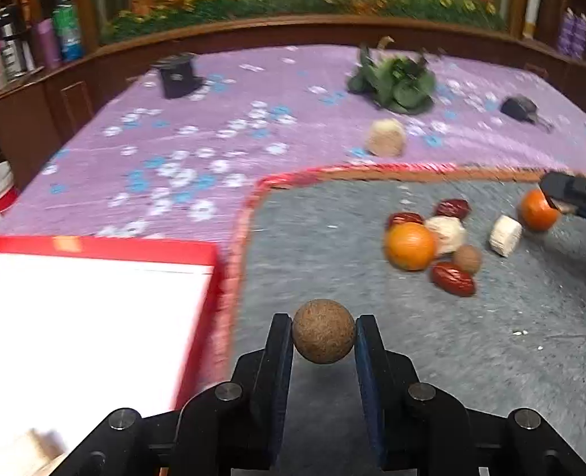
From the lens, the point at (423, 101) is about 42.1 centimeters away.
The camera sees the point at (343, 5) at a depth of 114.5 centimeters.
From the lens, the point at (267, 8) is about 116.6 centimeters away.
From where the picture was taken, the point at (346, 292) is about 21.5 centimeters away.
